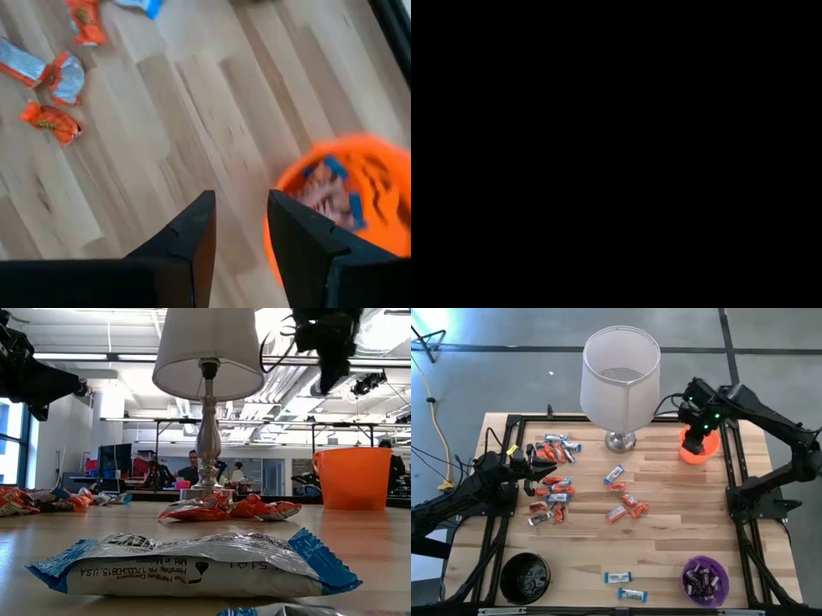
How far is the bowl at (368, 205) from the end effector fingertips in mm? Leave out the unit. 251
